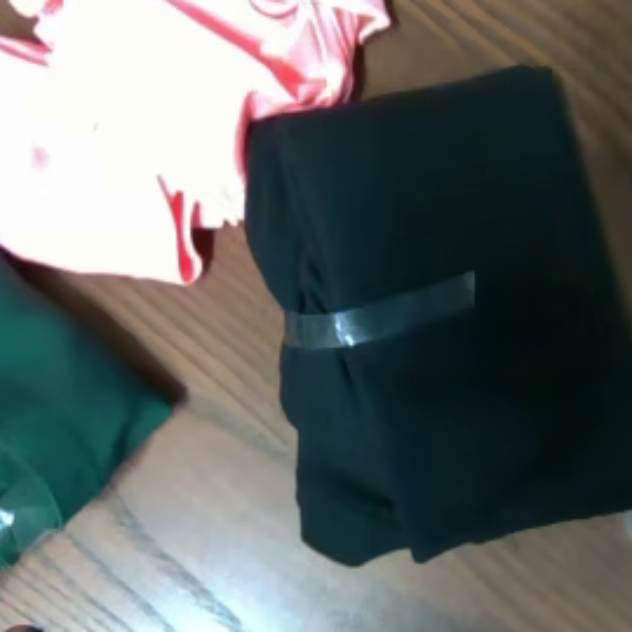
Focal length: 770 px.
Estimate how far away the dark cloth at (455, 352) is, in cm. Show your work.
Physical size ≈ 16.4 cm
Edge pixels: (402, 94), (493, 536)
Apparent size = √((493 − 402)² + (536 − 94)²) = 451 px
Depth = focal length × physical size / apparent size = 770 × 16.4 / 451 = 28.0 cm
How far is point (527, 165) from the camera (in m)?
0.29
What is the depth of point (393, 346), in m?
0.27
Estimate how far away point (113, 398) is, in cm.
28.3
